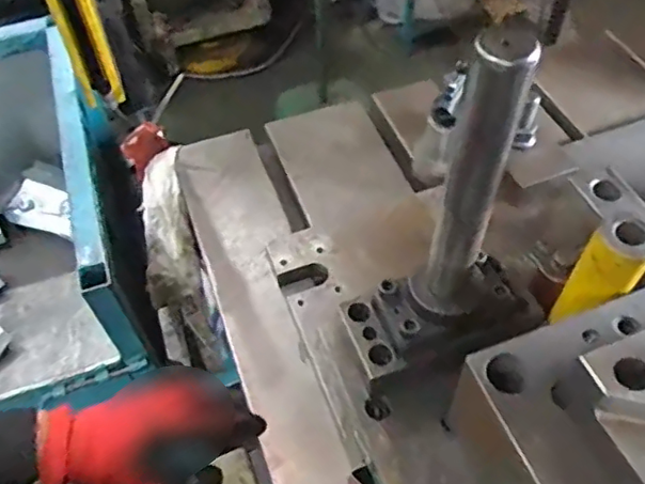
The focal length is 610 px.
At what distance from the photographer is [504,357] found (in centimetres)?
40.0

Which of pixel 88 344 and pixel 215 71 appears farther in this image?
pixel 215 71

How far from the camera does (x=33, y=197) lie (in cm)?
125.5

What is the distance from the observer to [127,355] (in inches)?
35.76

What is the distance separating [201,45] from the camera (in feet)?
8.690

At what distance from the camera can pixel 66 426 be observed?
440mm

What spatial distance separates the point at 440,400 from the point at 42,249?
1.030m

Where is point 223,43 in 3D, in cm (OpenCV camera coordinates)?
(-44.1, -88.6, 268.7)

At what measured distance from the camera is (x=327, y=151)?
835 mm

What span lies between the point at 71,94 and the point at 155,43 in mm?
1844

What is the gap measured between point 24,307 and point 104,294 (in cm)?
51.7

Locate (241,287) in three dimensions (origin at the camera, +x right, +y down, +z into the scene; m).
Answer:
(-0.097, 0.055, 0.731)

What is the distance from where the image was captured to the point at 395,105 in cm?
86.3

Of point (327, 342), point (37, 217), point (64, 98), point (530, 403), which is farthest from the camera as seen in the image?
point (37, 217)

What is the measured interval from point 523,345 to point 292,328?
1.085ft

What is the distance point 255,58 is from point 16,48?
1801 mm

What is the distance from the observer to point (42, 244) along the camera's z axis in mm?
1261

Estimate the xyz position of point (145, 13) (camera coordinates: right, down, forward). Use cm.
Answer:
(-79.4, -102.6, 269.5)

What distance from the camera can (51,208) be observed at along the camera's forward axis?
1.254m

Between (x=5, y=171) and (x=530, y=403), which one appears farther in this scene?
(x=5, y=171)

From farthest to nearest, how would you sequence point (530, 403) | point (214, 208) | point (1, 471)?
1. point (214, 208)
2. point (1, 471)
3. point (530, 403)

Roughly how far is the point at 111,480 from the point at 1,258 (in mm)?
953

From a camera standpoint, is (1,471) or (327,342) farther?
(327,342)
